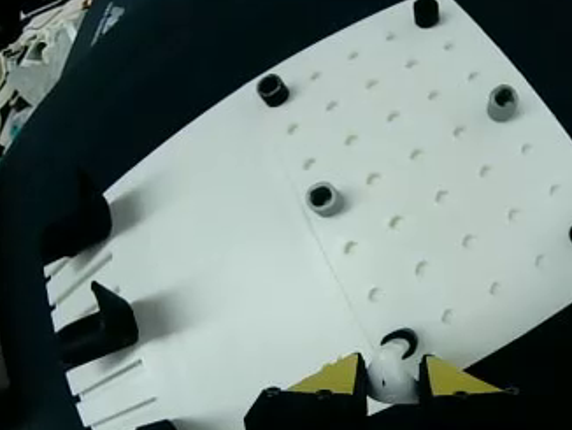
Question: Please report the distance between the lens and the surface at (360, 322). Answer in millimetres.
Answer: About 131mm

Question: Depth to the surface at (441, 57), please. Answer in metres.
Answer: About 0.142m

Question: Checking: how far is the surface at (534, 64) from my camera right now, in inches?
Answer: About 5.2in

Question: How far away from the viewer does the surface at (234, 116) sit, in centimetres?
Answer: About 17.7cm

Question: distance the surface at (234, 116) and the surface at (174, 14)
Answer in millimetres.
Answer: About 139mm

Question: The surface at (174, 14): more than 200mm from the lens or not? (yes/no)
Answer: Yes

